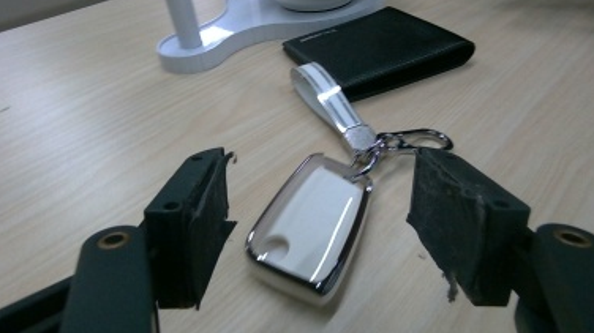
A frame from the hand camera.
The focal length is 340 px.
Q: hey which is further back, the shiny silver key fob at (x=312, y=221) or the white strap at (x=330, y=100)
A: The white strap
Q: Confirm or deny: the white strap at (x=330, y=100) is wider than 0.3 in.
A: Yes
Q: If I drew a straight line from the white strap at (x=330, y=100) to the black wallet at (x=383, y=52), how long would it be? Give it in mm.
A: About 71 mm
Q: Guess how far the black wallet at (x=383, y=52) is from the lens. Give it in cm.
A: About 24.9 cm
